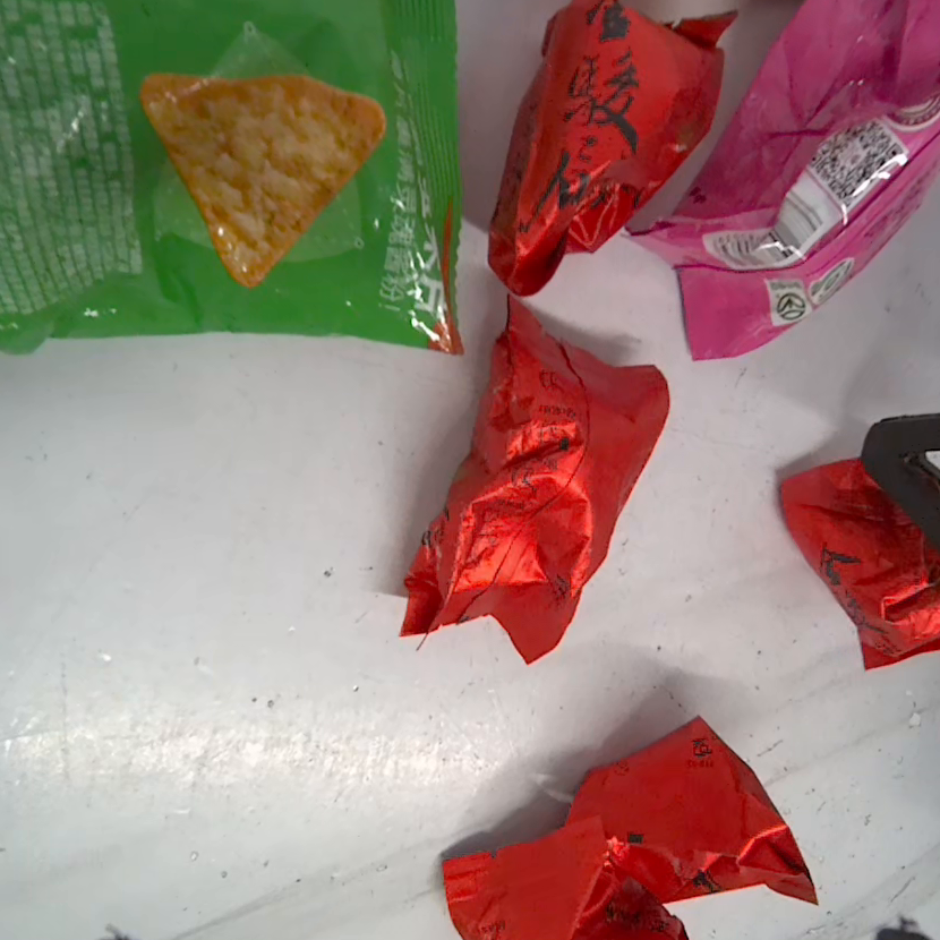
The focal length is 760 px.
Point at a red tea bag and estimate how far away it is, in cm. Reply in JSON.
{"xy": [573, 415], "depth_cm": 18.9}
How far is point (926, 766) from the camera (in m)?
0.362
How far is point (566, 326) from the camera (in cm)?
22.0
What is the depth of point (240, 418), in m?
0.186
